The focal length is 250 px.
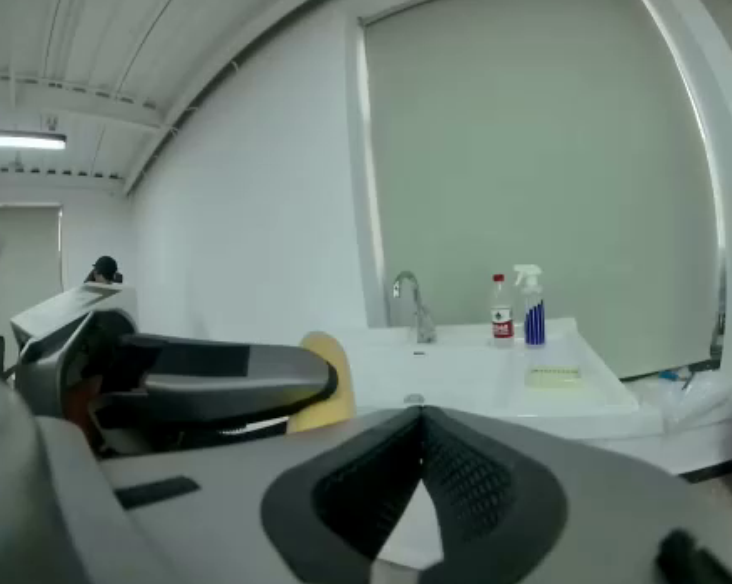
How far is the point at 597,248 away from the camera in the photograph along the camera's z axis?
2.379 ft

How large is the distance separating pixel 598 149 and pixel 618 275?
53.3cm

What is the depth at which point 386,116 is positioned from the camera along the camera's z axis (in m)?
1.11

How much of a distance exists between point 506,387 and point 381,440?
1.689 feet

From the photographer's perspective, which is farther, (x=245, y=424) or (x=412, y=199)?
(x=412, y=199)

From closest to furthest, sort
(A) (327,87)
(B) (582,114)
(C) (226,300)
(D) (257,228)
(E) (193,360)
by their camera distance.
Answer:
(E) (193,360)
(B) (582,114)
(A) (327,87)
(D) (257,228)
(C) (226,300)

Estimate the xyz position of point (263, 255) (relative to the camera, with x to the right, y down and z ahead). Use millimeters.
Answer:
(-549, -191, 1344)

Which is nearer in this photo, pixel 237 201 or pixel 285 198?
pixel 285 198

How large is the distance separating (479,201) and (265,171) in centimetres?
113.5

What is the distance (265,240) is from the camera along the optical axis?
1331mm

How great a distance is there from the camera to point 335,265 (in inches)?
43.78

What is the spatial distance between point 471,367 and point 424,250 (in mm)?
563

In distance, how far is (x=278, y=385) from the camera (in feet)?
0.30

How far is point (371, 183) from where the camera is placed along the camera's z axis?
1.16 metres

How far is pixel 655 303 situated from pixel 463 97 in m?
1.25

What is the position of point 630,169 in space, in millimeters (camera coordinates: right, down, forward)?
(1035, -498, 604)

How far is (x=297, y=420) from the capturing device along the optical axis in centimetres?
9.5

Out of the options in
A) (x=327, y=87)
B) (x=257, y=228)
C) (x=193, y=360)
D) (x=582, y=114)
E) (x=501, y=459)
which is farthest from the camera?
(x=257, y=228)

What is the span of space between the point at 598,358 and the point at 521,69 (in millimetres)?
1233

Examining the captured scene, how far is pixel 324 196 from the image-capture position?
1118 millimetres

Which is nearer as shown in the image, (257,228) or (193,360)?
(193,360)

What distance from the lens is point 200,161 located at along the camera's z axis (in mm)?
1725

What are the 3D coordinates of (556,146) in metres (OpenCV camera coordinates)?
(0.751, -0.602, 0.747)
